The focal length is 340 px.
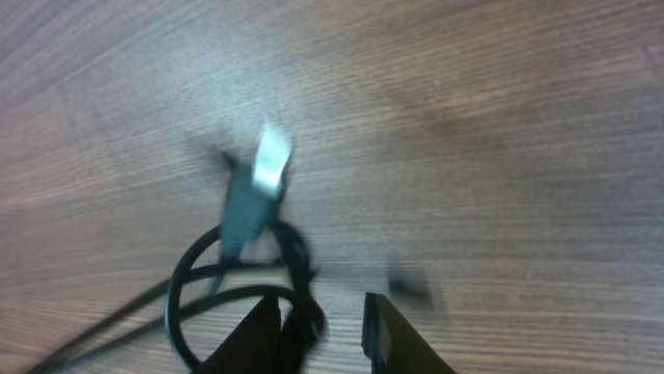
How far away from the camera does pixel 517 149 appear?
0.568ft

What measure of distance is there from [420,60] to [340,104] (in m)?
0.051

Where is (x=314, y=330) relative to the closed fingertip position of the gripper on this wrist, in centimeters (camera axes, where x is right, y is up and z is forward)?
(-1.0, -7.6, 16.2)

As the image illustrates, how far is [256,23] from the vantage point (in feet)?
0.689

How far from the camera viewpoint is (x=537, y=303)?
18.9cm

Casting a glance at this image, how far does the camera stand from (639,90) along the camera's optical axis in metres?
0.149

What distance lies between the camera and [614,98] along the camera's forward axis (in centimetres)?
15.2

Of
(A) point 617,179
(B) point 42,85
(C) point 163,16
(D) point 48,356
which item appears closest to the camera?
(A) point 617,179

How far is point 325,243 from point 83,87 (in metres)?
0.249

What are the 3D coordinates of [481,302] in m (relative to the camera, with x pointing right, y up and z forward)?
(0.092, -0.070, 0.201)

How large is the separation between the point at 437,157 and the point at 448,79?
1.65 inches

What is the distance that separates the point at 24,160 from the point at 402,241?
397mm

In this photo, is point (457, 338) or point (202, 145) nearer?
point (457, 338)

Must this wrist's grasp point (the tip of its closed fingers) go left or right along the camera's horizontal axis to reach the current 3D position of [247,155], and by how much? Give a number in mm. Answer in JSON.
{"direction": "left", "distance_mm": 57}

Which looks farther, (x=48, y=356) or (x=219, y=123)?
(x=48, y=356)

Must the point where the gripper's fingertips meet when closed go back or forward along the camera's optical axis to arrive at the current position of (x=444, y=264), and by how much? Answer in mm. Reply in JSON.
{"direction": "forward", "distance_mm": 109}

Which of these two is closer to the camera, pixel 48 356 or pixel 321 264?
pixel 321 264

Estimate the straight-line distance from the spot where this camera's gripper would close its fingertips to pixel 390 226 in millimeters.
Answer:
123

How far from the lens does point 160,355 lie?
350mm

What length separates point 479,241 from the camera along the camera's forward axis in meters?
0.192

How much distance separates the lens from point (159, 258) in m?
0.307

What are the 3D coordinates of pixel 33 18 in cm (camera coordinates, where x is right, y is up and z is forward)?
(-25.4, 14.5, 28.7)

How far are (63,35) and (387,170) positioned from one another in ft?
0.961

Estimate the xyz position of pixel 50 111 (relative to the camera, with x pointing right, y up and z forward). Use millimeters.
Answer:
(-261, 70, 313)

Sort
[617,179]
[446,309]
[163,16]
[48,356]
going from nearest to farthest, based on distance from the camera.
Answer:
[617,179] < [446,309] < [163,16] < [48,356]

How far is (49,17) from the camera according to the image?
28.0cm

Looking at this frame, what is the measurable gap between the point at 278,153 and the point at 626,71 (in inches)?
7.36
